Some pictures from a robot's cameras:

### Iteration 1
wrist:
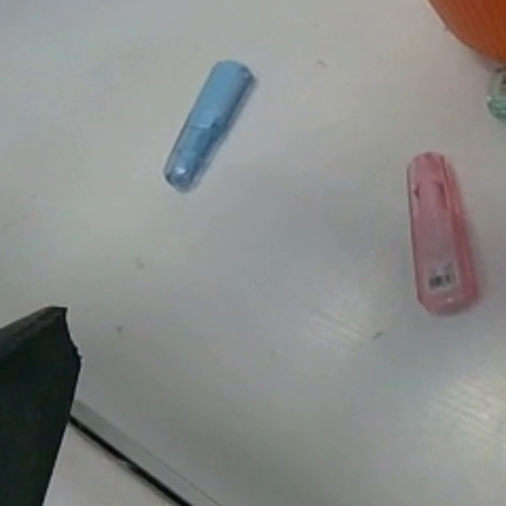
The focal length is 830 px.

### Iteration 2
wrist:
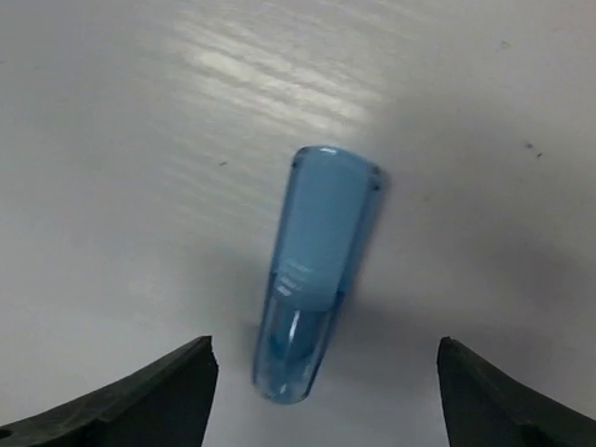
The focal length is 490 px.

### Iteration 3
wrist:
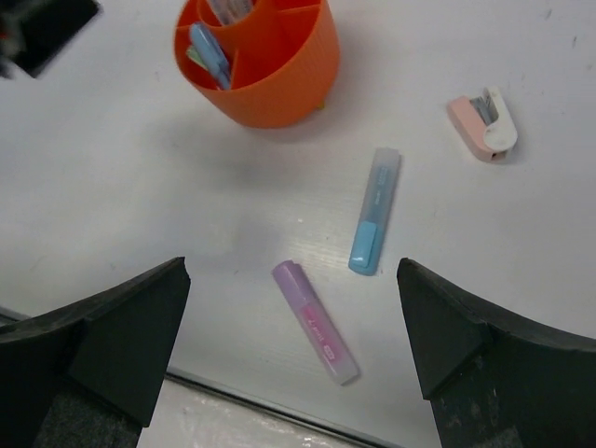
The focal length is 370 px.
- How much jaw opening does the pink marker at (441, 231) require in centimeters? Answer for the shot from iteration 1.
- 2.7 centimetres.
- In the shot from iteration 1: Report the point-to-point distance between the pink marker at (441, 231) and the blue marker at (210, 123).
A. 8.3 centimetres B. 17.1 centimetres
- B.
